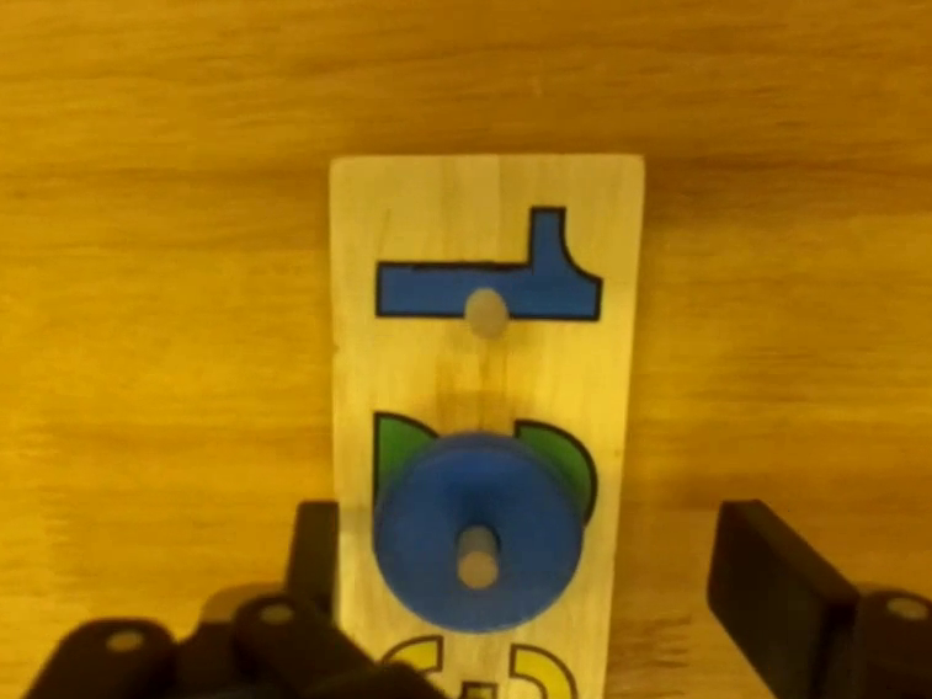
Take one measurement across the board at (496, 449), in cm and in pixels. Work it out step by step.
Actual span ≈ 5.5 cm
Edges: (334, 449), (623, 449)
Span in pixels = 623 − 334 = 289 px
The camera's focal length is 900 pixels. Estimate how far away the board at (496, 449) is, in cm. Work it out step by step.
Depth = focal length × actual span / span in pixels = 900 × 5.5 / 289 = 17.1 cm
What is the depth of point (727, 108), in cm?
15.7
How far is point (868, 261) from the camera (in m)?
0.162
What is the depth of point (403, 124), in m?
0.163
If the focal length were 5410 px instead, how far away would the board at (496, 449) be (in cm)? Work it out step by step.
Depth = focal length × actual span / span in pixels = 5410 × 5.5 / 289 = 103.0 cm
